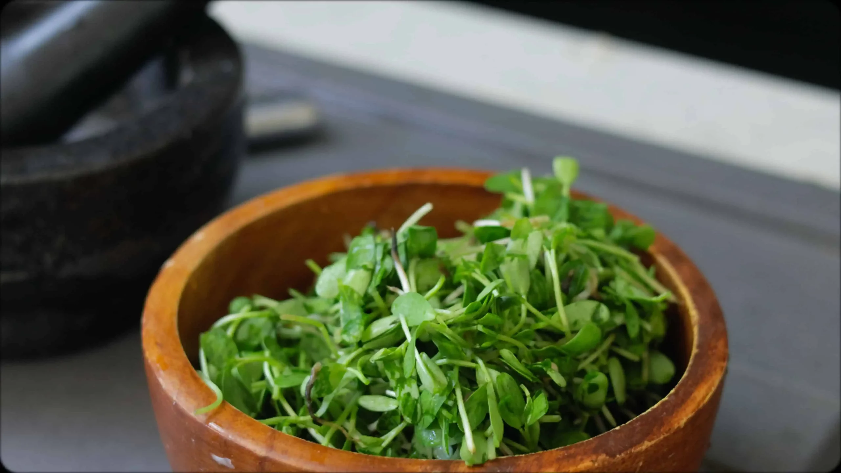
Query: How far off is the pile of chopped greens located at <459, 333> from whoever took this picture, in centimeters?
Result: 30.5 cm
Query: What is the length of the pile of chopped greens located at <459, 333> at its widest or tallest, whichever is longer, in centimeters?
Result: 12.9 cm
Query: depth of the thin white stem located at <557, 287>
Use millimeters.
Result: 317 mm
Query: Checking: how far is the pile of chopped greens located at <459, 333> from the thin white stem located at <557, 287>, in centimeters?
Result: 3.1 cm
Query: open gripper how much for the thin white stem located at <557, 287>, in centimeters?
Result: 0.2 cm
